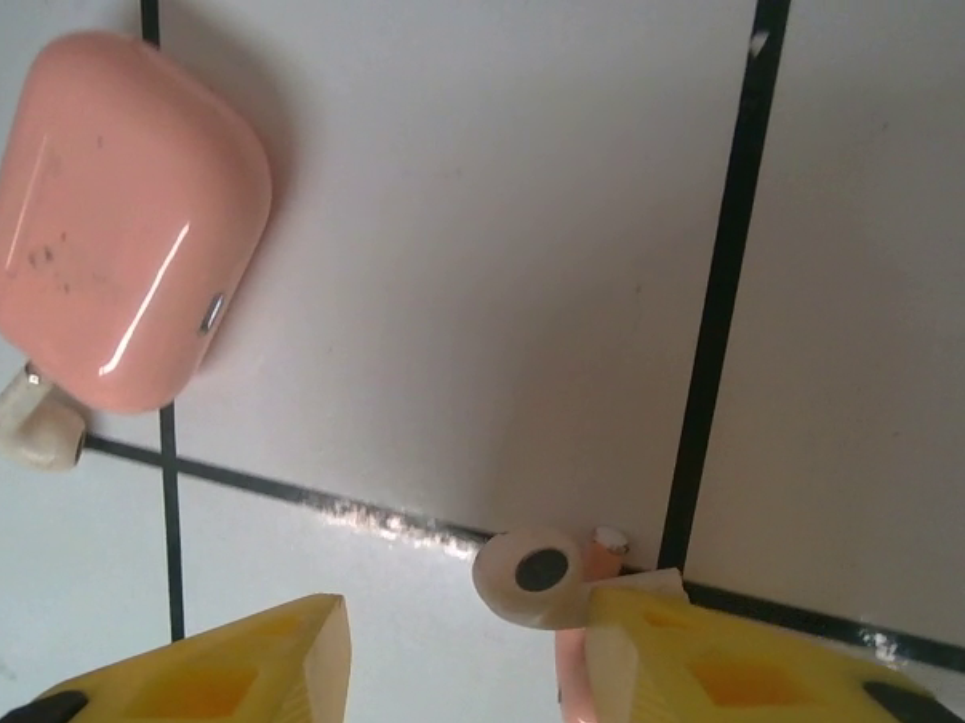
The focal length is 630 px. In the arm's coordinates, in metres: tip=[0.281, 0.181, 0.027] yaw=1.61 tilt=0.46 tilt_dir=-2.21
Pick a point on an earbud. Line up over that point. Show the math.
Earbud: at (538, 568)
Going straight down, the gripper lands at: (482, 600)
Offset right in the image ≈ 0.007 m
Offset up in the image ≈ 0.005 m
Image right, in the arm's axes = (cos(yaw), sin(yaw)) = (cos(1.61), sin(1.61)) = (-0.039, 0.999)
Image up, in the arm's axes = (-sin(yaw), cos(yaw)) = (-0.999, -0.039)
Move = offset right · image right + offset up · image up = 0.007 · (-0.039, 0.999) + 0.005 · (-0.999, -0.039) = (-0.005, 0.007) m
Goal = tip + move = (0.281, 0.181) + (-0.005, 0.007) = (0.276, 0.188) m
Length of the move = √((-0.005)² + 0.007²) = 0.009 m
Lined up already (within 0.02 m)? 0.009 < 0.02, so yes
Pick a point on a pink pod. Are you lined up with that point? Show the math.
Pink pod: at (578, 691)
Going straight down, the gripper lands at: (482, 600)
Offset right in the image ≈ 0.013 m
Offset up in the image ≈ -0.020 m
Image right, in the arm's axes = (cos(yaw), sin(yaw)) = (cos(1.61), sin(1.61)) = (-0.039, 0.999)
Image up, in the arm's axes = (-sin(yaw), cos(yaw)) = (-0.999, -0.039)
Move = offset right · image right + offset up · image up = 0.013 · (-0.039, 0.999) + (-0.020) · (-0.999, -0.039) = (0.019, 0.014) m
Goal = tip + move = (0.281, 0.181) + (0.019, 0.014) = (0.300, 0.195) m
Length of the move = √(0.019² + 0.014²) = 0.024 m
Lined up (within 0.02 m)? 0.024 ≥ 0.02, so no
